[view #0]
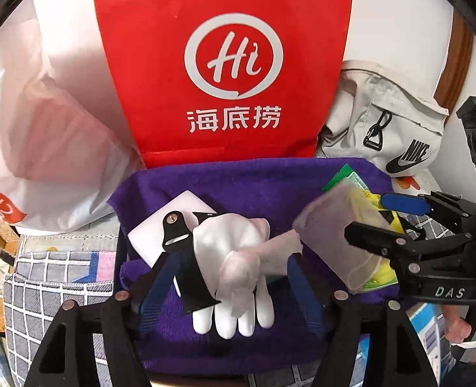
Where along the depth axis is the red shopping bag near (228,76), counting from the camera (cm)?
15.6 cm.
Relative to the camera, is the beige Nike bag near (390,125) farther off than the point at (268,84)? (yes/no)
Yes.
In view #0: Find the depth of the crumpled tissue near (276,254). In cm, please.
15.6 cm.
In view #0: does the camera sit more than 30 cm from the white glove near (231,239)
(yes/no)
No.
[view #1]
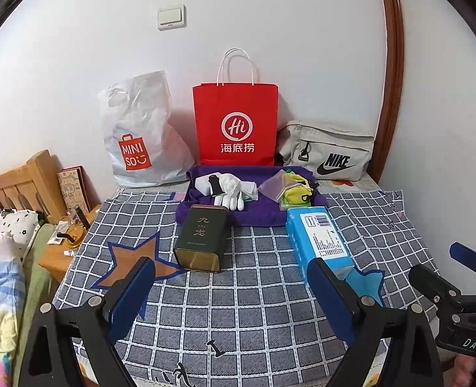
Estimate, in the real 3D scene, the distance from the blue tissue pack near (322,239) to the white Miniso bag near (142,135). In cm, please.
46.1 cm.
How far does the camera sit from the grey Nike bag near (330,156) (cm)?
56.5 cm.
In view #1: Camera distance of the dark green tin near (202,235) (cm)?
33.4 cm.
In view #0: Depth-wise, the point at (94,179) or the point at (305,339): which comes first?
The point at (305,339).
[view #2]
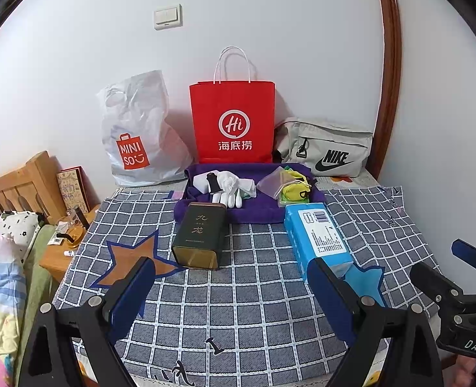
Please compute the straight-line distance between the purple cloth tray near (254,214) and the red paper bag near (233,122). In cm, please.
26.7 cm.
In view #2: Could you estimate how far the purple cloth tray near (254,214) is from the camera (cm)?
42.6 cm.
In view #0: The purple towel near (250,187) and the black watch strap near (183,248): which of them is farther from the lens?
The purple towel.
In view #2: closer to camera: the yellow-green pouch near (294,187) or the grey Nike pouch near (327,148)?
The yellow-green pouch.
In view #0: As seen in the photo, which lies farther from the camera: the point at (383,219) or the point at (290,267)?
The point at (383,219).
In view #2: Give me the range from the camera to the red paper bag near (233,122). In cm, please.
52.7 cm.
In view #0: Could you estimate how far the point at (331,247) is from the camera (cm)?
18.4 cm.
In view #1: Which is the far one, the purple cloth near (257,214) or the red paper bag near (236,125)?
The red paper bag.
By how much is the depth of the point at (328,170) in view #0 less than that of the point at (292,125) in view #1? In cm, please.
31.4 cm.
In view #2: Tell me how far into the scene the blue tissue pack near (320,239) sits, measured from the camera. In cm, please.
32.7 cm.
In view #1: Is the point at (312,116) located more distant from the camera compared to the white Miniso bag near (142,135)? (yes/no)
Yes.
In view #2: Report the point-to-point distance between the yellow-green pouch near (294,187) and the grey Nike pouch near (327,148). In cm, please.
21.7 cm.
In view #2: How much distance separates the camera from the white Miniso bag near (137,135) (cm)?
43.7 cm.
